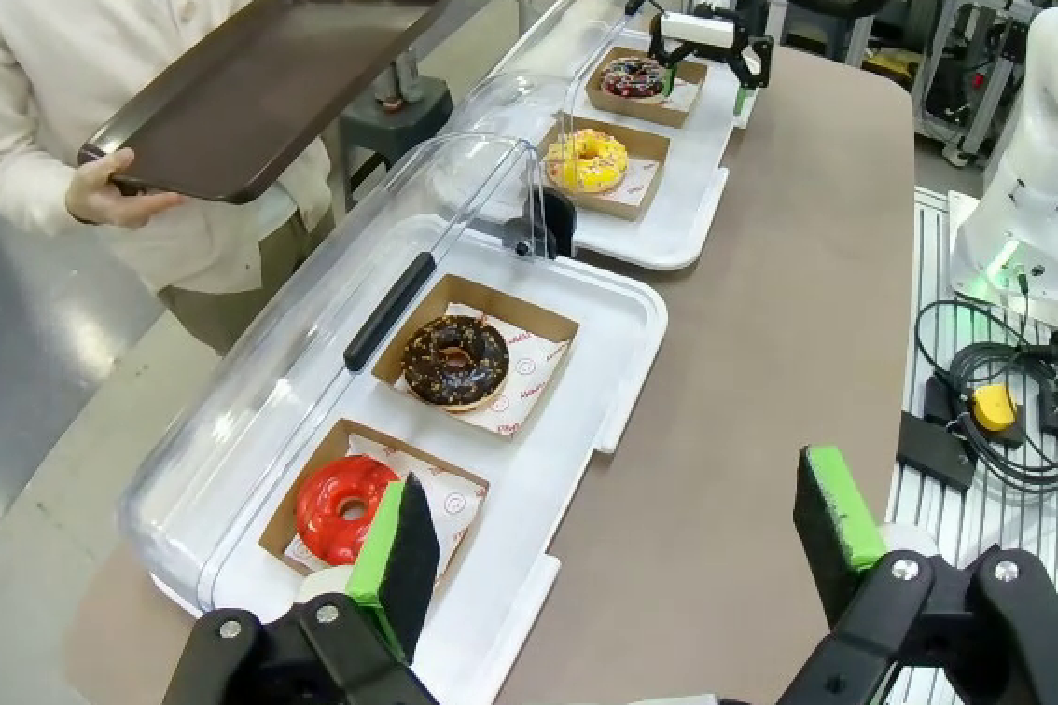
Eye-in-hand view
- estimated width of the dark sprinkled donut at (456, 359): 9.1 cm
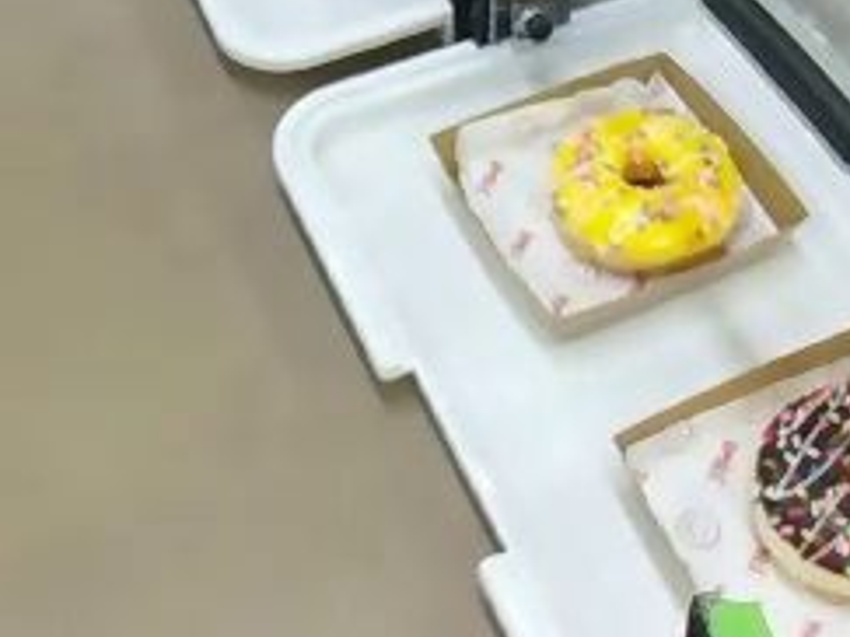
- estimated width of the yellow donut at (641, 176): 9.0 cm
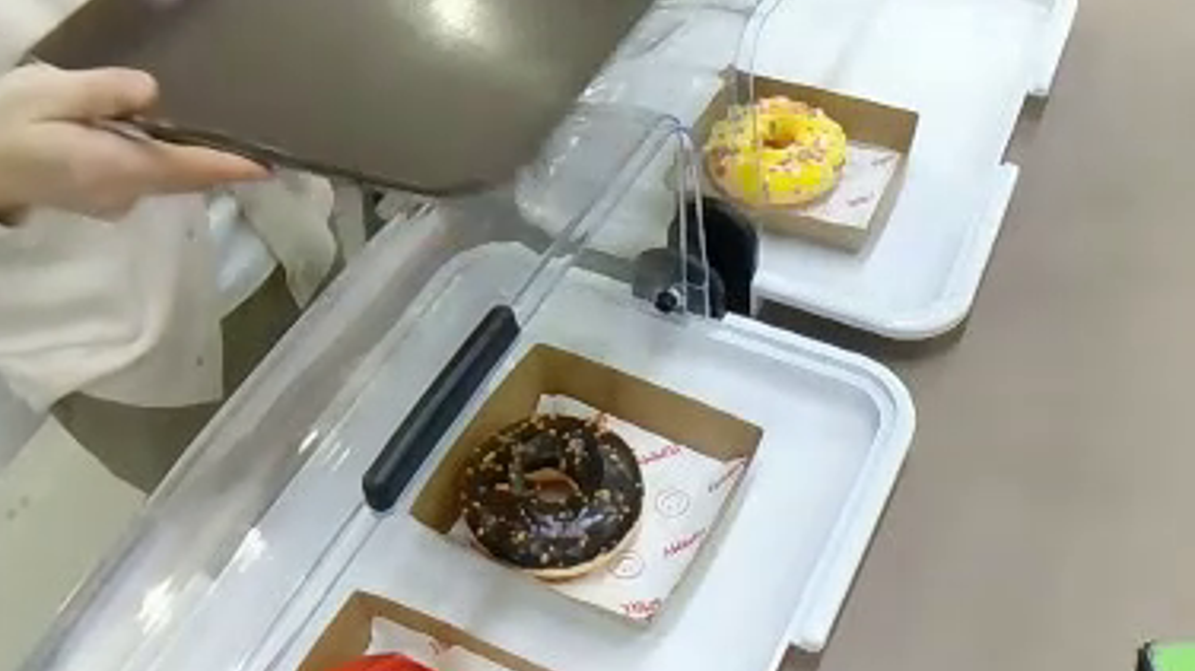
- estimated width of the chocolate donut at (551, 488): 9.3 cm
